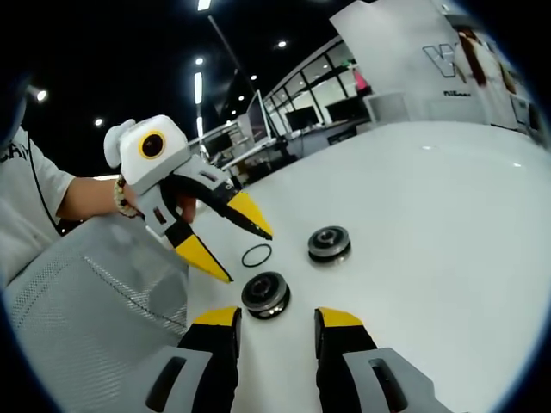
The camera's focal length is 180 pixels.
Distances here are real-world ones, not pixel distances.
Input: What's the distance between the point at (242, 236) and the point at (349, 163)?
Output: 12.4 inches
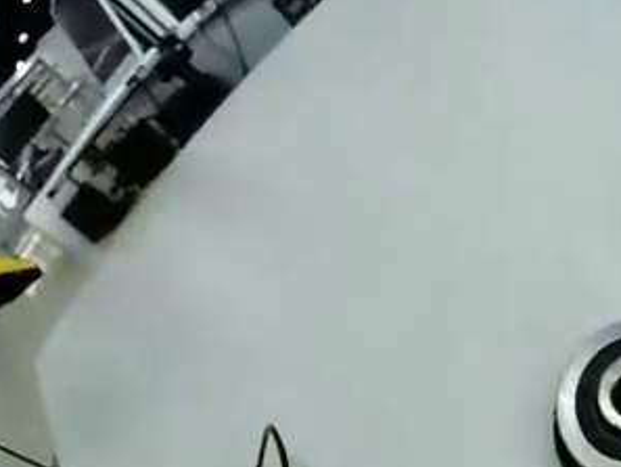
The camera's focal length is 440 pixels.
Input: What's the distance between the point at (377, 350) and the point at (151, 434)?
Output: 5.4 inches
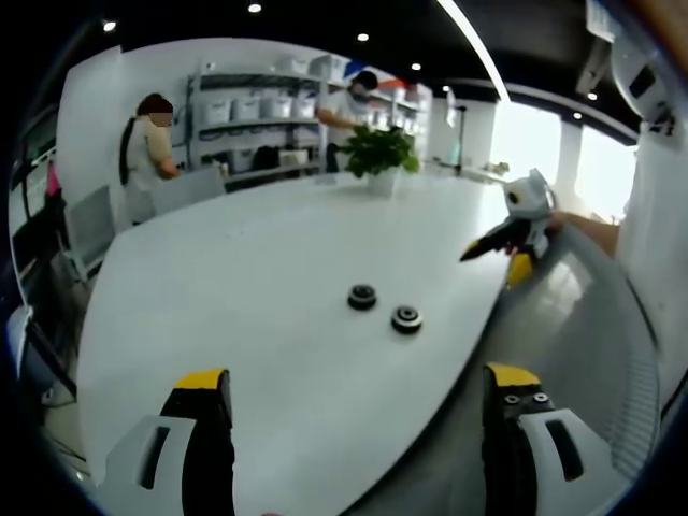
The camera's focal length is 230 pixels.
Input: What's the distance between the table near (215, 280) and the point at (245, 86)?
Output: 106.5 inches
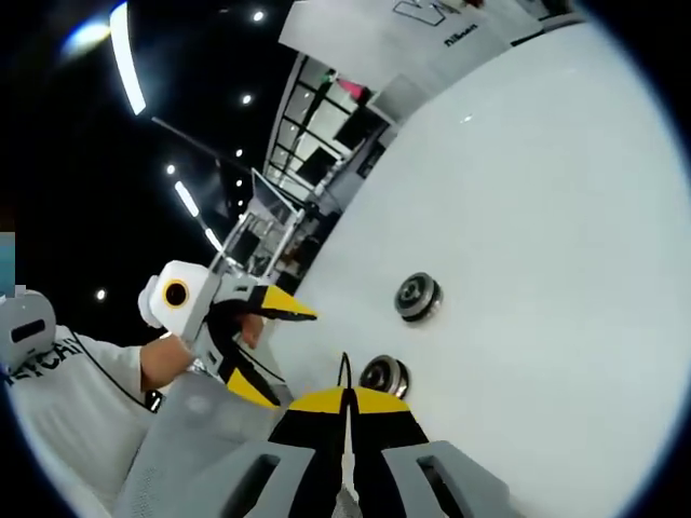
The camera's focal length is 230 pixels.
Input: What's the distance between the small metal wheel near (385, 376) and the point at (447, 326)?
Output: 2.4 inches
